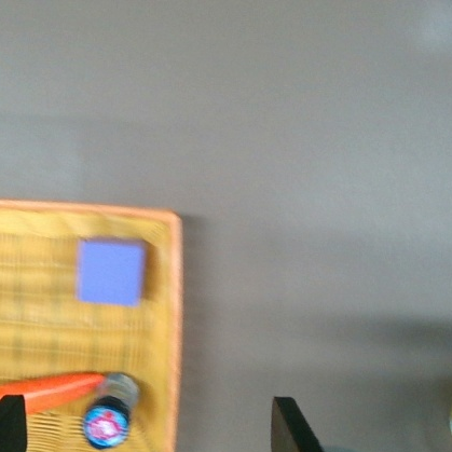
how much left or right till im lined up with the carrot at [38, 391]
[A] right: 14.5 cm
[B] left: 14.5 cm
B
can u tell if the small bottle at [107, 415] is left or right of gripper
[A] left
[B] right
A
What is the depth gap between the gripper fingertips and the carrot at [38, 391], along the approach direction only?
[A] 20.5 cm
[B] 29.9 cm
B
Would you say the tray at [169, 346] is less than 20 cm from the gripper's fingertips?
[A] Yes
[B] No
B
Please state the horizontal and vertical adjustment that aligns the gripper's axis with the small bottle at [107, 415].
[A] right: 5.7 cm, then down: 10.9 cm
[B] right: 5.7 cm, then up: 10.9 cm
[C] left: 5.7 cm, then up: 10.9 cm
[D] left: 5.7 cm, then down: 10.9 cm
D
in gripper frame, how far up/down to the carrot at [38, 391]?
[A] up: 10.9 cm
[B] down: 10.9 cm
B
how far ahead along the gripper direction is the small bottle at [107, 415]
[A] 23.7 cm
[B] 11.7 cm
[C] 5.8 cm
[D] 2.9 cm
A
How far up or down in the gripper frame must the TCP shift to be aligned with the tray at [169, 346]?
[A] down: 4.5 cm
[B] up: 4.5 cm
A
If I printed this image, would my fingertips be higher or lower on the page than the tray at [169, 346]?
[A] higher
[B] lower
B
